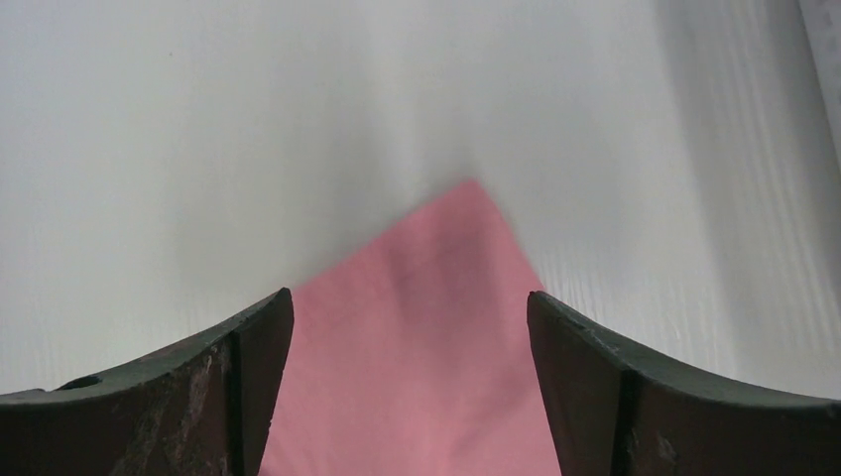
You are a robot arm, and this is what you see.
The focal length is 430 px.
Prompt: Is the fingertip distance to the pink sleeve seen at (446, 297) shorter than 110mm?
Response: yes

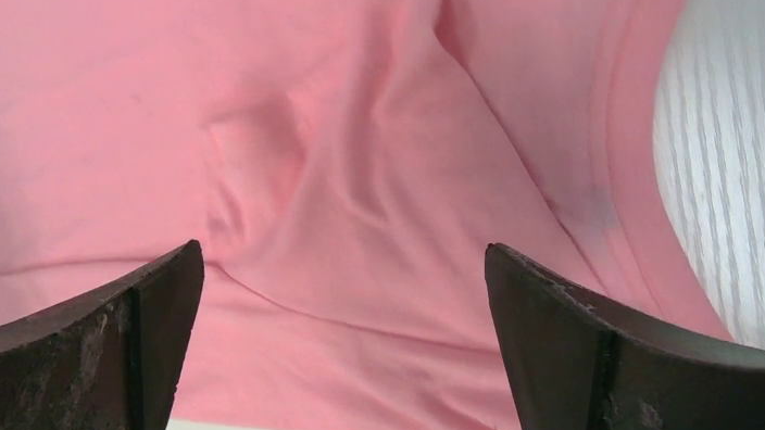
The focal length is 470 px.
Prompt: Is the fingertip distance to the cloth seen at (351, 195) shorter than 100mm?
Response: yes

